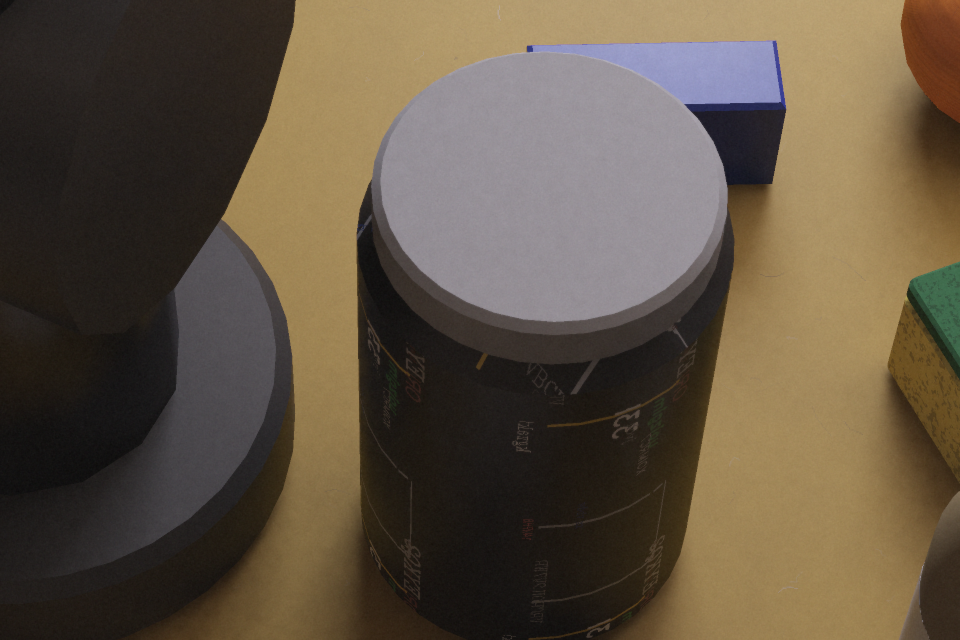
[INFO] closest to lens, point (247, 287) or the jar at (537, 343): the jar at (537, 343)
[INFO] the jar at (537, 343) / point (247, 287) distance: 0.150 m
[INFO] more remote of point (568, 309) and point (953, 259): point (953, 259)
[INFO] nearest to cam (point (393, 410)|point (54, 40)): point (54, 40)
[INFO] point (725, 300) z-depth: 0.601 m
[INFO] point (310, 220) camera depth: 0.758 m
